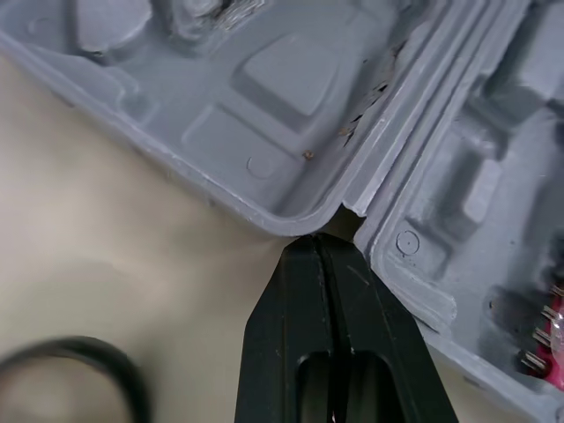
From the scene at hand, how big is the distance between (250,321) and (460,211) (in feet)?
0.27

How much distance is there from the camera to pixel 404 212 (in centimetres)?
9.1

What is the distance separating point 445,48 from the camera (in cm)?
10.6

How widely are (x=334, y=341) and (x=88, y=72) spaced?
84 mm

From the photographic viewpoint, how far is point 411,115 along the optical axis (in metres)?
0.10

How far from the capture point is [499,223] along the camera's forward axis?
0.383 ft

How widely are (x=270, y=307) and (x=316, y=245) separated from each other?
0.02 m

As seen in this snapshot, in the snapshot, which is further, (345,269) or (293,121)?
(293,121)

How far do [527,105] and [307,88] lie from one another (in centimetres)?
7.6

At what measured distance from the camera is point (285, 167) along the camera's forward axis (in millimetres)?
110

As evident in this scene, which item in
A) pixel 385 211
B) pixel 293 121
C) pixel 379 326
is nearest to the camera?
pixel 379 326

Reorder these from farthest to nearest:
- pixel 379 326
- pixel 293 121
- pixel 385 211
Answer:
pixel 293 121
pixel 385 211
pixel 379 326

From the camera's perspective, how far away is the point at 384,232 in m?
0.08

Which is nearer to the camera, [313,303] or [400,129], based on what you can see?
[313,303]

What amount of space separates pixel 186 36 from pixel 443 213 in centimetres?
10.0

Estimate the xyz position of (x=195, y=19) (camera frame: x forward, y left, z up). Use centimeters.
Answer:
(10.7, 2.8, 6.0)

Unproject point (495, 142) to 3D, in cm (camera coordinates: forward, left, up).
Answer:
(12.7, -7.7, 2.5)

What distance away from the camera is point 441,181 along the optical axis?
119 millimetres

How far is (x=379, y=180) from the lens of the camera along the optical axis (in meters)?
0.09

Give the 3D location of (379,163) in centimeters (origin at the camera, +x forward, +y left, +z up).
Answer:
(8.9, -2.4, 1.2)

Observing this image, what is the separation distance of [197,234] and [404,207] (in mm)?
60

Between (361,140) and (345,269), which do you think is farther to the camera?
(361,140)

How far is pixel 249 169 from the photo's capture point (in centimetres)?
10.7
